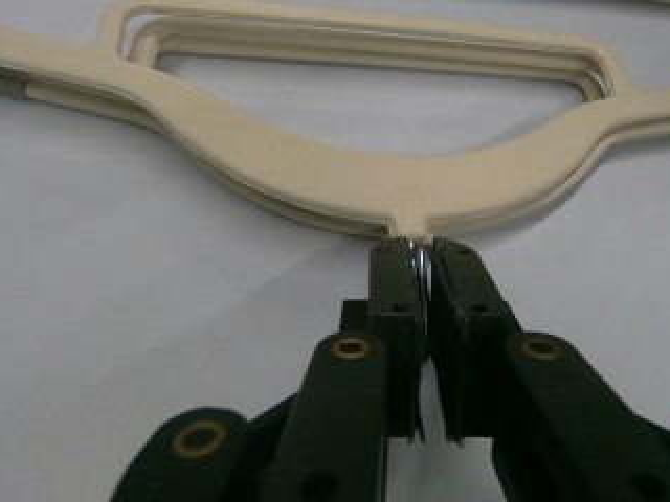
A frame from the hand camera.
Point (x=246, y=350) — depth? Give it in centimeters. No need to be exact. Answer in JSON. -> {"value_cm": 10}
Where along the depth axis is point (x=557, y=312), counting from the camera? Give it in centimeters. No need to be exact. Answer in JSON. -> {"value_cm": 11}
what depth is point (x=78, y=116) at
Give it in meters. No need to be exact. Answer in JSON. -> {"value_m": 0.13}
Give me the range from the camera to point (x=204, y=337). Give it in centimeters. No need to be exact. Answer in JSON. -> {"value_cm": 10}
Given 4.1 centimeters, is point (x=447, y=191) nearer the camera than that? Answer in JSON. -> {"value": false}
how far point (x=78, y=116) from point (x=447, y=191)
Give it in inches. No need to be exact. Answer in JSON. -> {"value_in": 4}
